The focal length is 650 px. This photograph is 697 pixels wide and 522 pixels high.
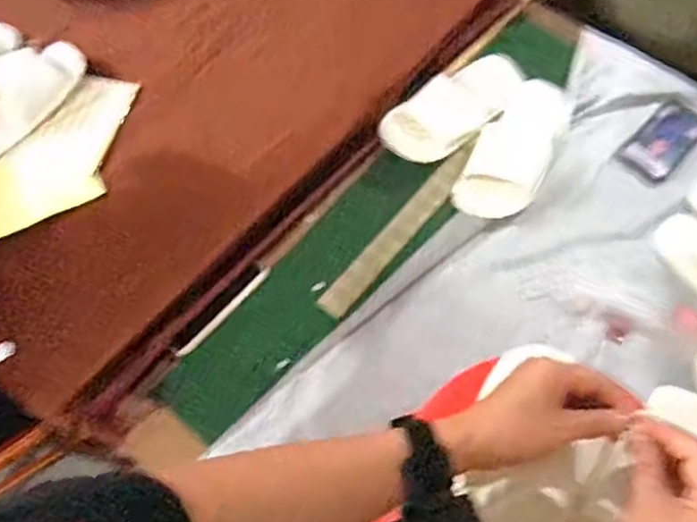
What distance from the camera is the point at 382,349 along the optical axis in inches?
33.04

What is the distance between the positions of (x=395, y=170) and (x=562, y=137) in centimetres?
26.1

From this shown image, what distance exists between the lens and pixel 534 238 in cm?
90.7

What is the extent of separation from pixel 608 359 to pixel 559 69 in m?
0.479

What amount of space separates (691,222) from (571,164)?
18.9cm

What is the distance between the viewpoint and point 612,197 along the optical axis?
941 mm

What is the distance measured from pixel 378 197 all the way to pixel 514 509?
1.796ft

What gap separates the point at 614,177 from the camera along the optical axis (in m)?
0.958

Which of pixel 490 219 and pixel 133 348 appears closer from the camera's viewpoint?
pixel 133 348

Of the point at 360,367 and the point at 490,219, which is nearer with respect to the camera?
the point at 360,367

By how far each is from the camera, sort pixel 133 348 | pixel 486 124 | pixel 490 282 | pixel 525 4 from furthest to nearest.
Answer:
pixel 525 4
pixel 486 124
pixel 490 282
pixel 133 348

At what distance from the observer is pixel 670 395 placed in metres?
0.787

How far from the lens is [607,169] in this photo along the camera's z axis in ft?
3.164

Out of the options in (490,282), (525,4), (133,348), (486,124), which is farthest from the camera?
(525,4)

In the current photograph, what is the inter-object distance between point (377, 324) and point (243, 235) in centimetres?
21.0

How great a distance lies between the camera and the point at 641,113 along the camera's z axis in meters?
0.996

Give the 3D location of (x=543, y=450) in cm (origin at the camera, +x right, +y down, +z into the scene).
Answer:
(13.8, 13.5, 45.0)

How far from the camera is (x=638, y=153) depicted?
38.38 inches

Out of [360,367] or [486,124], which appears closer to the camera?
[360,367]

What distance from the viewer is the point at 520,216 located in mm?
918

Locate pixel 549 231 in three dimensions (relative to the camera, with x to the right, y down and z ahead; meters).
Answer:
(0.287, -0.043, 0.914)

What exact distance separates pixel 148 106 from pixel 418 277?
1.458ft

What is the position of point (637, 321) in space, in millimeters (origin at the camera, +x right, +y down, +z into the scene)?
(388, 81, 853)
